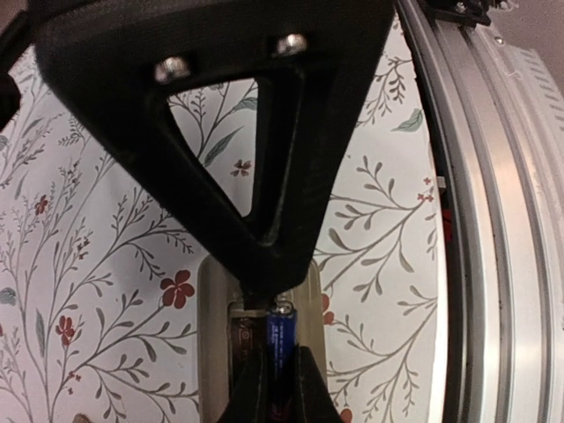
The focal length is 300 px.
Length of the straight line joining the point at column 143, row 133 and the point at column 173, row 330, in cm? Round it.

10

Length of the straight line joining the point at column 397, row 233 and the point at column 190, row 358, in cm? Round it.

11

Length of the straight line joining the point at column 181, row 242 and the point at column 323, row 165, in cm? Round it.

10

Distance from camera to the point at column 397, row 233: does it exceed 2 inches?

yes

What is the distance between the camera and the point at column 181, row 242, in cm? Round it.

14

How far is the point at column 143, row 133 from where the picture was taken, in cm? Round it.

5

